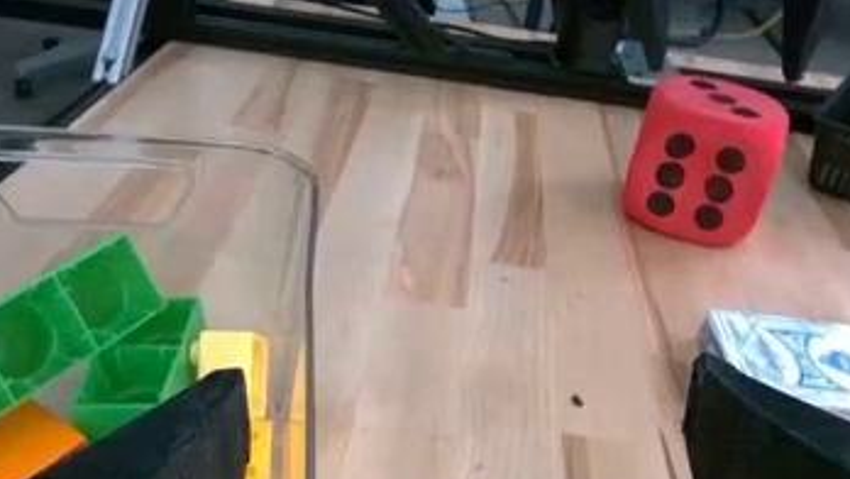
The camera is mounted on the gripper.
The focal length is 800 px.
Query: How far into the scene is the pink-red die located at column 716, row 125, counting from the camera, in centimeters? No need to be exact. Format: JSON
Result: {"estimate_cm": 45}
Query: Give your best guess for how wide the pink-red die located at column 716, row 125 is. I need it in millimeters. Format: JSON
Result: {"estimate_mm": 78}
